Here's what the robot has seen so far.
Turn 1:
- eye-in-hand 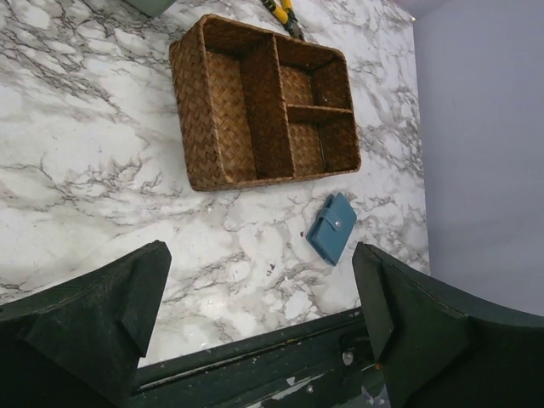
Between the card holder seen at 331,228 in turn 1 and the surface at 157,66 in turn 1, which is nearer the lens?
The surface at 157,66 in turn 1, it seems.

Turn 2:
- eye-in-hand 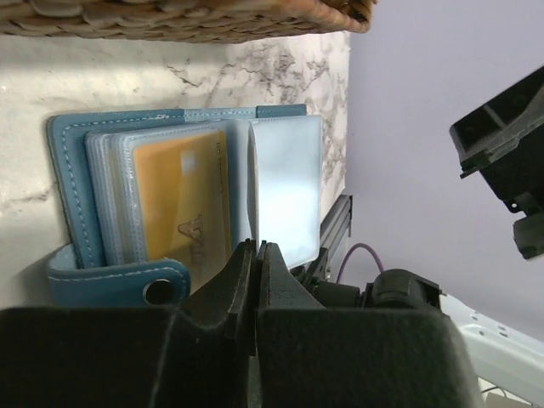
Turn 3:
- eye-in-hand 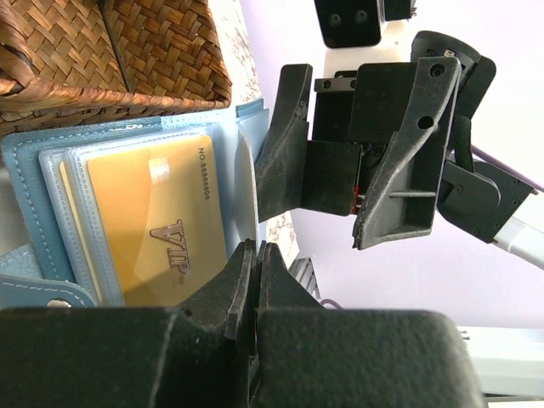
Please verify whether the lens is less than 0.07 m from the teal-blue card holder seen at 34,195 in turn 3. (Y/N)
N.

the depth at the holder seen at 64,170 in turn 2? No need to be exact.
I'd say 0.11 m.

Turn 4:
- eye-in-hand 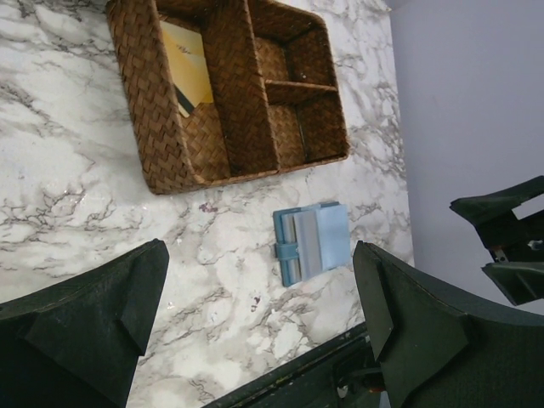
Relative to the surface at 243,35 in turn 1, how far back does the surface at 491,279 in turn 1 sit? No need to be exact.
By about 0.34 m.

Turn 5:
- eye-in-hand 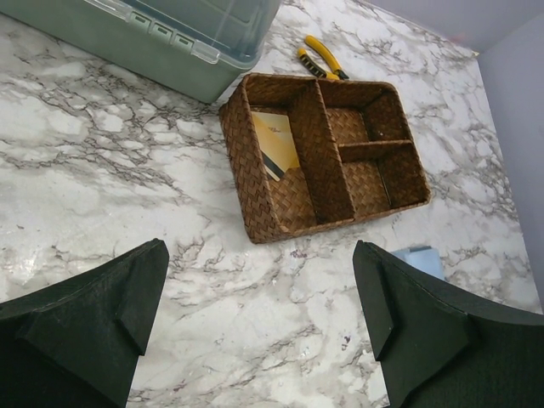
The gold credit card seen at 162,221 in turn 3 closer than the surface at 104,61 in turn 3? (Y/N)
Y.

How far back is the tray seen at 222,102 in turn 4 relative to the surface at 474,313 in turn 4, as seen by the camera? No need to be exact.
Estimated 0.31 m.

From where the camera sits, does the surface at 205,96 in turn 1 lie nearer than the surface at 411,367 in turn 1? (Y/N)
N.

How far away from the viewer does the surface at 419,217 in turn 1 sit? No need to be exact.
Maybe 0.81 m.

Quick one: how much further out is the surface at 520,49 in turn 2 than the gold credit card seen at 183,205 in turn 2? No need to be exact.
The surface at 520,49 in turn 2 is farther by 0.35 m.

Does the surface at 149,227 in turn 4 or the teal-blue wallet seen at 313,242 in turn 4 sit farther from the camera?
The teal-blue wallet seen at 313,242 in turn 4 is farther.

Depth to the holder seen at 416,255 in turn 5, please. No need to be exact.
Roughly 0.52 m.

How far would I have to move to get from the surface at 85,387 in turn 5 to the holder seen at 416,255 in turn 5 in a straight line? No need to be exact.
Around 0.52 m, point to point.

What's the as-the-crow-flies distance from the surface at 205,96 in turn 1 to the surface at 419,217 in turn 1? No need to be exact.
Roughly 0.64 m in a straight line.

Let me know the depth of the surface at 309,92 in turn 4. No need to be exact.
0.44 m from the camera.

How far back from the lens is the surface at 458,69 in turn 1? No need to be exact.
Roughly 0.82 m.

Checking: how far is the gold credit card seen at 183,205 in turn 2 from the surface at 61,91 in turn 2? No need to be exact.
About 0.06 m.

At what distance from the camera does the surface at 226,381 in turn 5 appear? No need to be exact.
Maybe 0.36 m.

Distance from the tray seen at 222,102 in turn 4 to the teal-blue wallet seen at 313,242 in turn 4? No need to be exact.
Just about 0.23 m.

